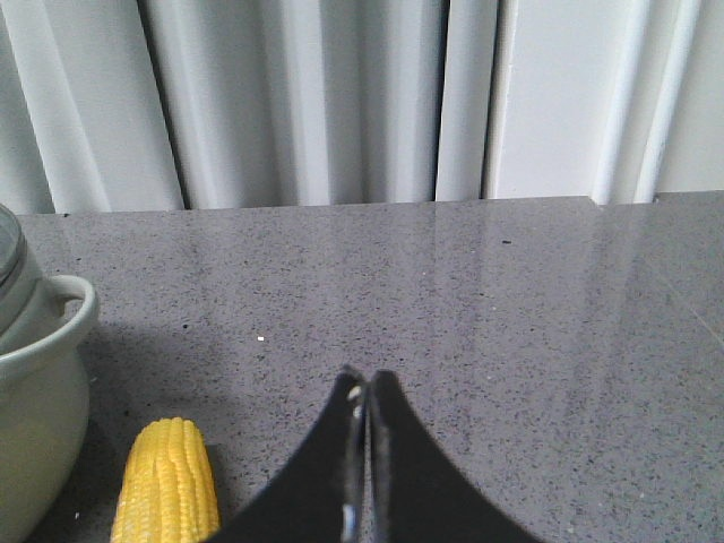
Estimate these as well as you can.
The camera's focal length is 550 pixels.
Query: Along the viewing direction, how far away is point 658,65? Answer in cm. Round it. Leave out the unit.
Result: 57
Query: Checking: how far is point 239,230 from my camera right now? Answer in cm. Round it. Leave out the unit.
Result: 60
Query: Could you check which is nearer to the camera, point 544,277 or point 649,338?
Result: point 649,338
